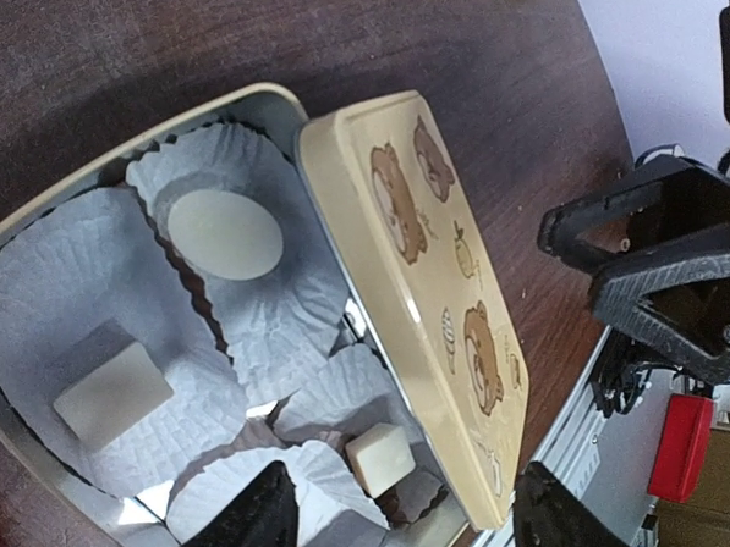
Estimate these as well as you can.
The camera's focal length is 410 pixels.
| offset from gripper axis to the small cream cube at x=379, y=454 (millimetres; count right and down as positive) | [-11, 54] |
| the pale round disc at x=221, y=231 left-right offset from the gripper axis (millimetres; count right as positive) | -59 |
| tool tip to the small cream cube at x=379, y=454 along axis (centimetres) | 5.6 |
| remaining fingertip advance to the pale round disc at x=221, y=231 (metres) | 0.053 |
